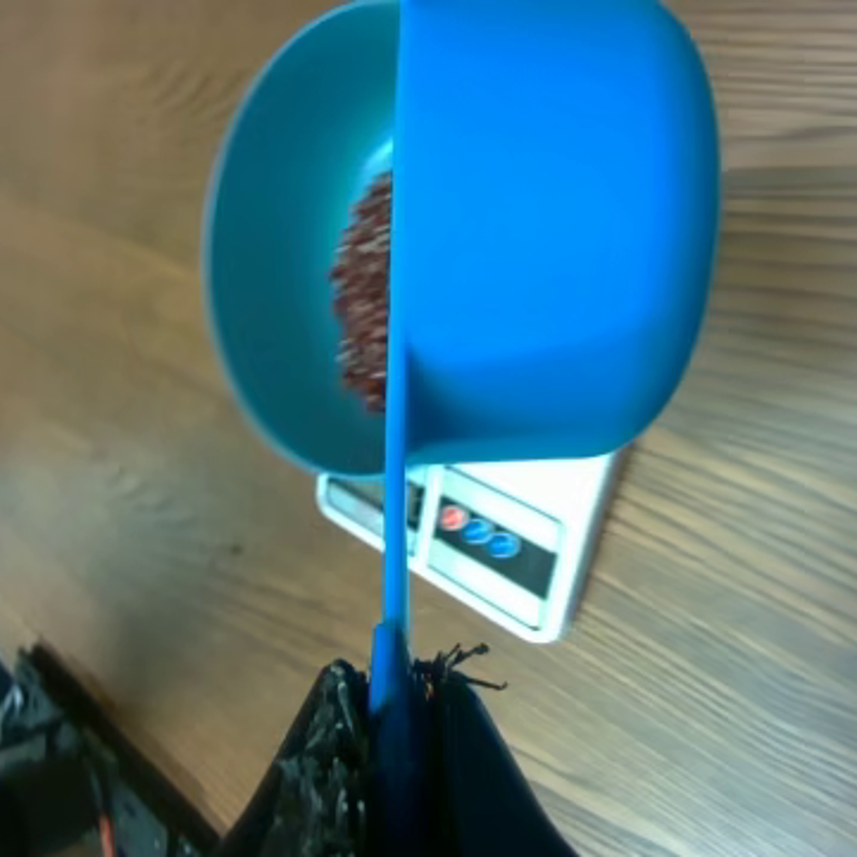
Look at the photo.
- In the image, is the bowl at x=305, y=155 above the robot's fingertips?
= yes
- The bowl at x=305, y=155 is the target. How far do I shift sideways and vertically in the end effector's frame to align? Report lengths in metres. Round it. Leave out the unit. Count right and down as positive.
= -0.05, -0.04
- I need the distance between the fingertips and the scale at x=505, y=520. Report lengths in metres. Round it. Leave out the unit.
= 0.25
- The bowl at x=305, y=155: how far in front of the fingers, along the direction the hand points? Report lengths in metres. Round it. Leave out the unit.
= 0.28
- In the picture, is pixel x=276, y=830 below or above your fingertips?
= below
